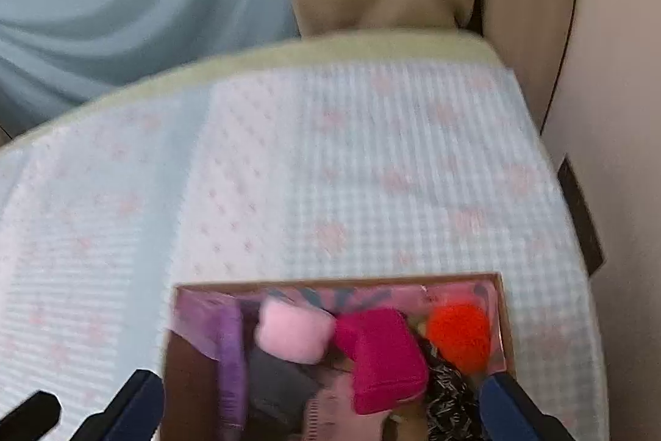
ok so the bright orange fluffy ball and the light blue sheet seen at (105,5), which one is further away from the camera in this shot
light blue sheet
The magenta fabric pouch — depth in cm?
29.0
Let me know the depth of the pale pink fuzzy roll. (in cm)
32.2
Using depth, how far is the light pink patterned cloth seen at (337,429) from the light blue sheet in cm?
110.4
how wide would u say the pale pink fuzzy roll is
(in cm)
6.8
